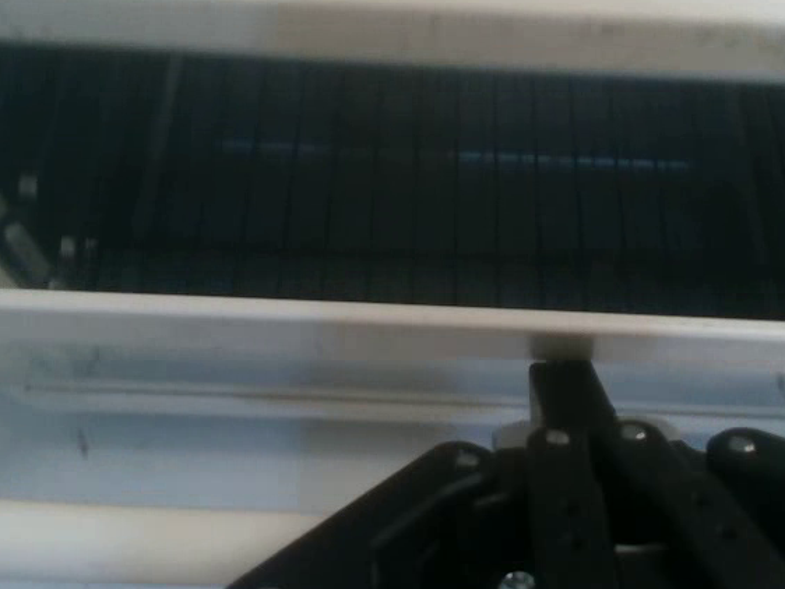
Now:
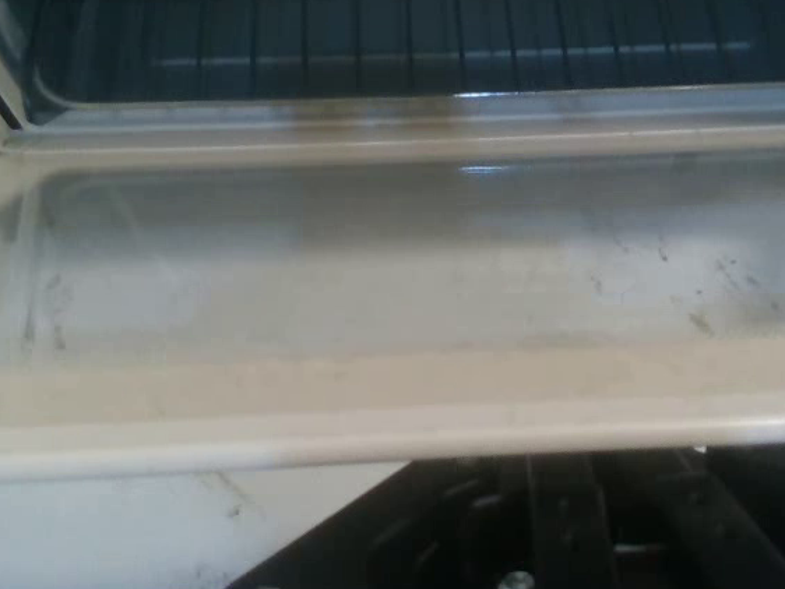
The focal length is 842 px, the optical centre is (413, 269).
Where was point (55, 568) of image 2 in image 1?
out of view
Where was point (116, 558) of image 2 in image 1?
out of view
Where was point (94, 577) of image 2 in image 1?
out of view
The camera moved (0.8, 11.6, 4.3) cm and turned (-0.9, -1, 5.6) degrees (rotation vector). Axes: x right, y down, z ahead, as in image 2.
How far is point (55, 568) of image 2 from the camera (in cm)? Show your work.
Match in image 1: out of view, so can't triangulate
Depth ≈ 30.7 cm
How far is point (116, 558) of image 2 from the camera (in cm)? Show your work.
Match in image 1: out of view, so can't triangulate
Depth ≈ 30.9 cm
